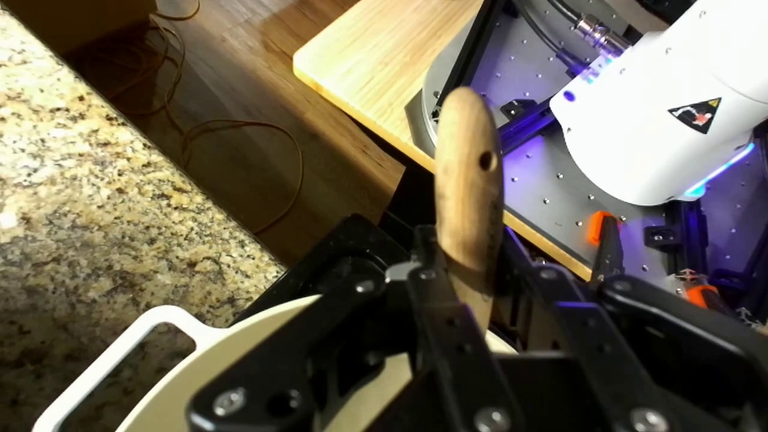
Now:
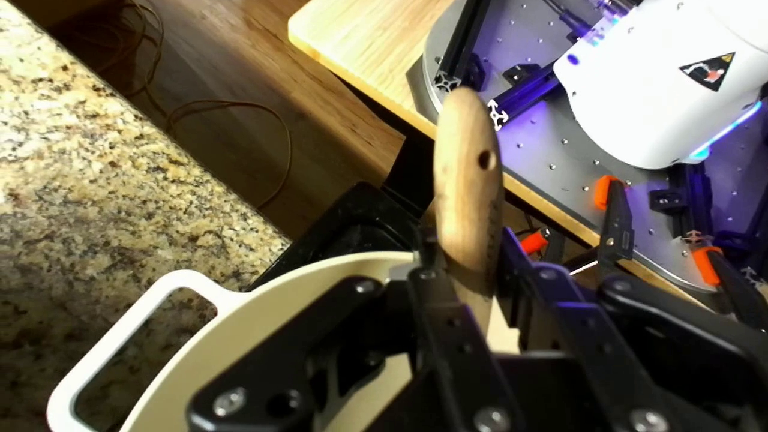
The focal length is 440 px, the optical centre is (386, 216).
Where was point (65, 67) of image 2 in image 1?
[81, 97]
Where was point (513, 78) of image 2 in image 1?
[510, 112]
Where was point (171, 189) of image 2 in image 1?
[173, 215]
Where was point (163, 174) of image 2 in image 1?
[167, 201]
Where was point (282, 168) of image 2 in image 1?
[293, 187]
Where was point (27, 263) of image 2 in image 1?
[34, 284]
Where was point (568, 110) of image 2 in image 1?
[563, 145]
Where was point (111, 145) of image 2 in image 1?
[120, 172]
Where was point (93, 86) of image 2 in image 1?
[107, 116]
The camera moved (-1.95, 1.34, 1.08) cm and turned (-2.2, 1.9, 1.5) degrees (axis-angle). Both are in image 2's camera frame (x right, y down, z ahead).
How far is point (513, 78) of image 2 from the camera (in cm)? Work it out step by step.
Same point in image 1: (510, 112)
Lens distortion: small
Corrected for the turn = (510, 112) rotated by (2.2, -1.9, -1.5) degrees = (493, 92)
Shift in x = 493 - 513 = -20 px
Pixels from centre = 493 - 386 = 107 px
Depth = (focal length * move right - pixels from centre * move ahead) / shift = (440 * (-1.95) - 107 * 1.08) / (-20) = (-858 - 115.56) / (-20) = -973.56 / (-20) = 48.7 cm
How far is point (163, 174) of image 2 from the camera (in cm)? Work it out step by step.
Same point in image 1: (167, 201)
Lens distortion: small
Corrected for the turn = (167, 201) rotated by (2.2, -1.9, -1.5) degrees = (148, 190)
Shift in y = 190 - 174 = 16 px
Pixels from centre = 190 - 216 = -26 px
Depth = (focal length * move down - pixels from centre * move ahead) / shift = (440 * 1.34 - (-26) * 1.08) / 16 = (589.6 - (-28.08)) / 16 = 617.68 / 16 = 38.6 cm
